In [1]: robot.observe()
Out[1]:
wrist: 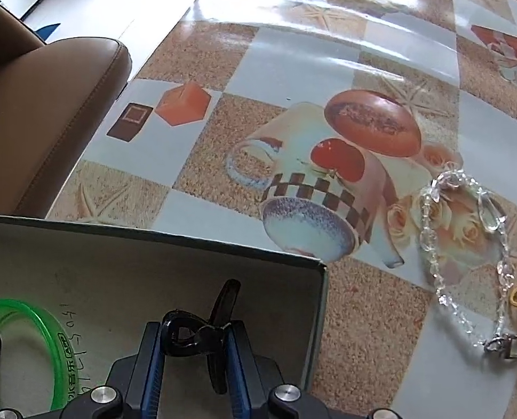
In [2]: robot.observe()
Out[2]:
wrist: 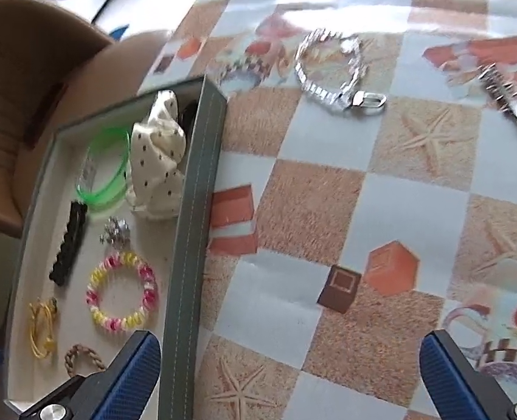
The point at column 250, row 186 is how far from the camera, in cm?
~26.8 cm.
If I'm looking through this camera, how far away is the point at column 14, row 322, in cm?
~30.2 cm.
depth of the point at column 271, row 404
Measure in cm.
~20.4 cm.
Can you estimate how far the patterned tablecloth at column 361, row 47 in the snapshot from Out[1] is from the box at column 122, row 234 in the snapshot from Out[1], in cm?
~17.8 cm.
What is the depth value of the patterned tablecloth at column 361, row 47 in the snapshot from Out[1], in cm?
~18.4 cm.
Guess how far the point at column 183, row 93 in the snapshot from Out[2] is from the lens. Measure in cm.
~30.1 cm.
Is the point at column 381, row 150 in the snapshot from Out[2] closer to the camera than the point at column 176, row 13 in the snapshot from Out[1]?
Yes.
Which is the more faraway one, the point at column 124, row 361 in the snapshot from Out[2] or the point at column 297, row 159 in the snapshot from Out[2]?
The point at column 297, row 159 in the snapshot from Out[2].
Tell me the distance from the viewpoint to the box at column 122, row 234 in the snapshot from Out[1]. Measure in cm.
~11.3 cm.
